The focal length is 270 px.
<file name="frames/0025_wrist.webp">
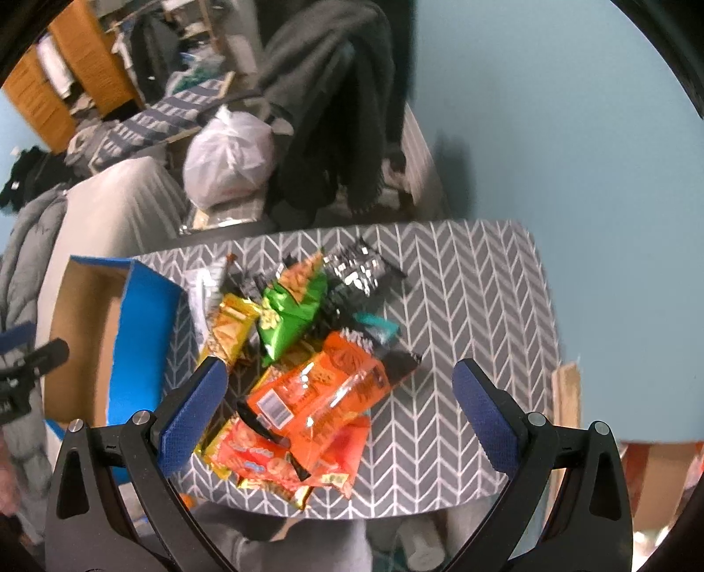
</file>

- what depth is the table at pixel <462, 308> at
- 323 mm
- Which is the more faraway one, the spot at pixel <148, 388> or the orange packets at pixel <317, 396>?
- the spot at pixel <148, 388>
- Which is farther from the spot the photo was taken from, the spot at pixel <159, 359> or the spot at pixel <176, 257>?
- the spot at pixel <176, 257>
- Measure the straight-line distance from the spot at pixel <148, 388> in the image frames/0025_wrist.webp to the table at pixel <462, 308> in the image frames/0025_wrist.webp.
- 428 mm
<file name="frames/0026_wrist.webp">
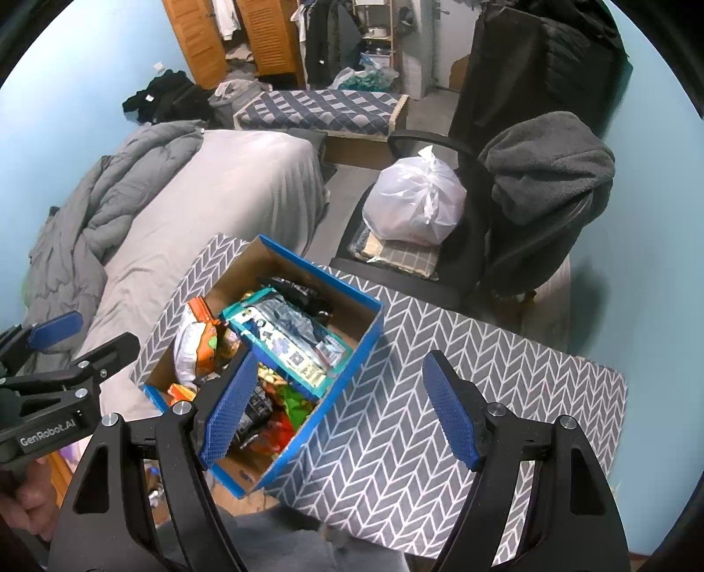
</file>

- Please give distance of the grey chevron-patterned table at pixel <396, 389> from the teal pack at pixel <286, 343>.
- 184 mm
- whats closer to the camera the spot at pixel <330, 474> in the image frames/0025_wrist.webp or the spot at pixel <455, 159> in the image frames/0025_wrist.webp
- the spot at pixel <330, 474> in the image frames/0025_wrist.webp
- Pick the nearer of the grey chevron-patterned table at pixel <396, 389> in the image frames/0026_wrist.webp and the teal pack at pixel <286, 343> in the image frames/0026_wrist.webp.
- the teal pack
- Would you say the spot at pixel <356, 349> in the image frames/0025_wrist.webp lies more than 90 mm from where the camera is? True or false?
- true
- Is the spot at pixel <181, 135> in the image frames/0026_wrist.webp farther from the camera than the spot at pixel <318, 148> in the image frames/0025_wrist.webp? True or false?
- true
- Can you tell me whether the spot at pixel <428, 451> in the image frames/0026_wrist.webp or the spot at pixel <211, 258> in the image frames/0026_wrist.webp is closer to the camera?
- the spot at pixel <428, 451> in the image frames/0026_wrist.webp
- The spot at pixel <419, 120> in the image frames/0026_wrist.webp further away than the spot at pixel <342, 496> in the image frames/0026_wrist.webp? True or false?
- true
